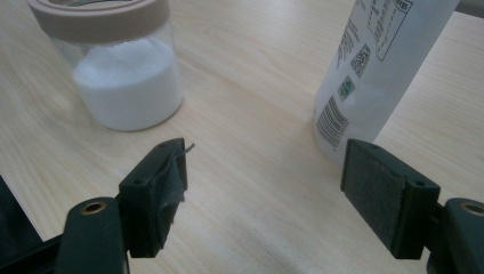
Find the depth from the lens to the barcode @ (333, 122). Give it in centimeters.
16.7cm
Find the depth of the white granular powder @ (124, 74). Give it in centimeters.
16.4cm
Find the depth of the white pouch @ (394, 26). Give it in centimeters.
11.0cm
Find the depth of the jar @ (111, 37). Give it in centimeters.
14.1cm
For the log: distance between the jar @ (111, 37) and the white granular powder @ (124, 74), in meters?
0.028m
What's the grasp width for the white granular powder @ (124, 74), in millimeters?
71mm
